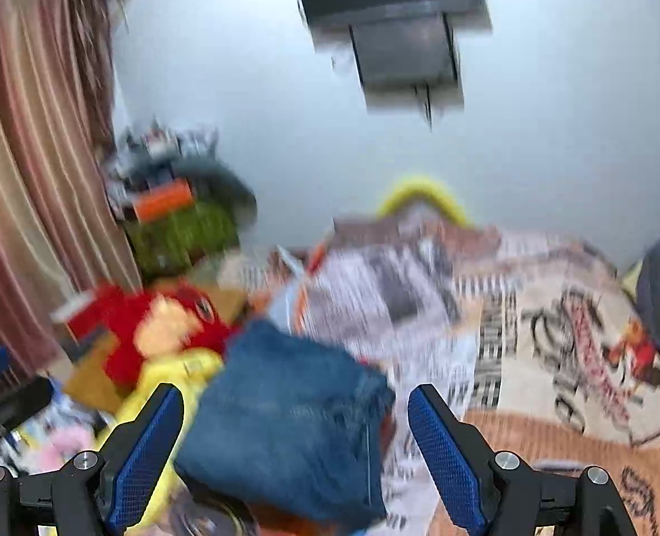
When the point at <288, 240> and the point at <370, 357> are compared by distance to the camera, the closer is the point at <370, 357>.
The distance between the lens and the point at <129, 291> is 5 ft.
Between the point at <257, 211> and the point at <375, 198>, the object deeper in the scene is the point at <257, 211>.
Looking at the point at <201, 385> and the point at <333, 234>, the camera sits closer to the point at <201, 385>.
